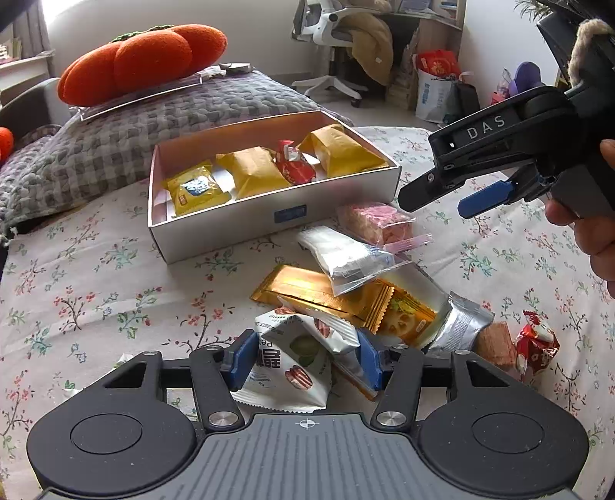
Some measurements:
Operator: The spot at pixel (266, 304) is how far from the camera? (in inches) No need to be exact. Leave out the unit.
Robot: 9
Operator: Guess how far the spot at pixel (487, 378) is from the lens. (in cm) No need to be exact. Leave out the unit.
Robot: 7
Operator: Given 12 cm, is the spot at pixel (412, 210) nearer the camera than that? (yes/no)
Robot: no
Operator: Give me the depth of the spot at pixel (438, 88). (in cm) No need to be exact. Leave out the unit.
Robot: 134
